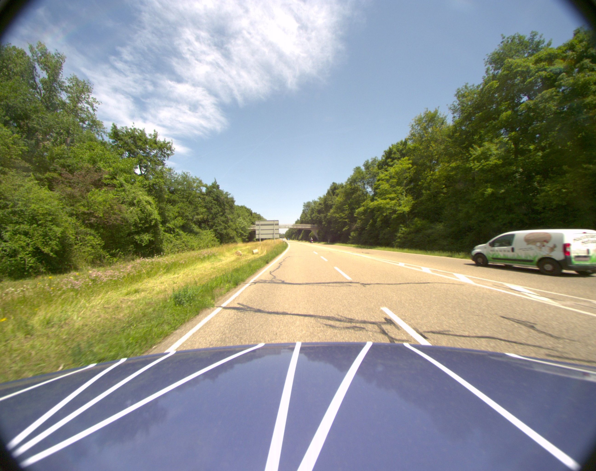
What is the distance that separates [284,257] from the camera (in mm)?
17528

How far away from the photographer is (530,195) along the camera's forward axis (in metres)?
15.4

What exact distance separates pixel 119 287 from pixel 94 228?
32.5 feet

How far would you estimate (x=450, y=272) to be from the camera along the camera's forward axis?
8.93 metres

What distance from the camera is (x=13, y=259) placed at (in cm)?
959

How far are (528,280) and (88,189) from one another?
76.0 ft

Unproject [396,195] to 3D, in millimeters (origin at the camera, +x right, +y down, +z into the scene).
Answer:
(12326, -5383, 26636)

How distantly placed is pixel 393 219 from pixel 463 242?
14187 millimetres

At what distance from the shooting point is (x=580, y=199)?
11.3 metres

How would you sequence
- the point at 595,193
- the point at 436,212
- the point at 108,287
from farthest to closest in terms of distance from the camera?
the point at 436,212, the point at 595,193, the point at 108,287

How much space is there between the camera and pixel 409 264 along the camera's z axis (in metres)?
11.7

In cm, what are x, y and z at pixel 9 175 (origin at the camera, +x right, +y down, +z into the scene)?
(-1451, -313, 1048)

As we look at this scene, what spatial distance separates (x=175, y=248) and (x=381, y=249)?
24857mm

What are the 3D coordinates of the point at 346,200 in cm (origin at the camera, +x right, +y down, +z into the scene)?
(1015, -796, 4488)

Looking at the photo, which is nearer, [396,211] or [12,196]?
[12,196]

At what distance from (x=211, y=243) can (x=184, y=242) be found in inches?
456

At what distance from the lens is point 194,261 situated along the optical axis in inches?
530

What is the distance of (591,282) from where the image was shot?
22.4 ft

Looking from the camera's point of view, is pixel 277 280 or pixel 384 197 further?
pixel 384 197

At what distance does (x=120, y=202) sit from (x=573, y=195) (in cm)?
3111

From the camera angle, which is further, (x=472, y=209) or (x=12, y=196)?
(x=472, y=209)

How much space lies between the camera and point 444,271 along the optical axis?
927 cm

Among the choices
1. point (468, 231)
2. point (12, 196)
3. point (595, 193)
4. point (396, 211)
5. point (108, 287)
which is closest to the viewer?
point (108, 287)
